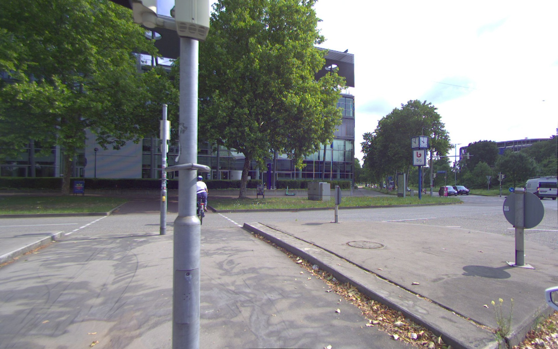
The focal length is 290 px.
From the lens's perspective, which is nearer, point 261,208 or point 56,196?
point 261,208

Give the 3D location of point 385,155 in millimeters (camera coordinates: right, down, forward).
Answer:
(18587, -3687, 51066)

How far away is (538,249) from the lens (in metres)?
6.10

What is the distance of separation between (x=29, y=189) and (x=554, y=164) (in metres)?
86.9

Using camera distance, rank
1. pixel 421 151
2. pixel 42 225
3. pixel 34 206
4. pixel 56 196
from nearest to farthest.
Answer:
pixel 42 225 < pixel 34 206 < pixel 56 196 < pixel 421 151

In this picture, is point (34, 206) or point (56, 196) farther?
point (56, 196)

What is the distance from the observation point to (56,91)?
49.3 feet

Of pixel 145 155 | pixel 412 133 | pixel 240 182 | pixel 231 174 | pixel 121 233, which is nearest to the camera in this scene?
pixel 121 233

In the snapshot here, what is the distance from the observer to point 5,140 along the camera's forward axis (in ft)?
50.3

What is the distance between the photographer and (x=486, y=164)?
73.2m

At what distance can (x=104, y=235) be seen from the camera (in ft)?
24.9

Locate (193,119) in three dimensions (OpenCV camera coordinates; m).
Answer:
(-5.70, -3.55, 18.64)

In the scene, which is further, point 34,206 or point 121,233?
point 34,206

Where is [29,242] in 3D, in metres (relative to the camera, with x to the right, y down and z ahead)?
(-5.89, 1.49, 6.69)

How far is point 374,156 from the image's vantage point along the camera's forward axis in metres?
65.7

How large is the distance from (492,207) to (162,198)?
74.5 ft

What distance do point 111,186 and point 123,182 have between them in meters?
1.05

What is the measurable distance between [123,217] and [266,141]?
9.48 meters

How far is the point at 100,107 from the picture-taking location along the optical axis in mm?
16634

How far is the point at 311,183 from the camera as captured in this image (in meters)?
35.2

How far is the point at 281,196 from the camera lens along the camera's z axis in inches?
1097

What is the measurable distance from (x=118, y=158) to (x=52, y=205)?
22.8 m

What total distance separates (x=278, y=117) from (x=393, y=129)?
119ft
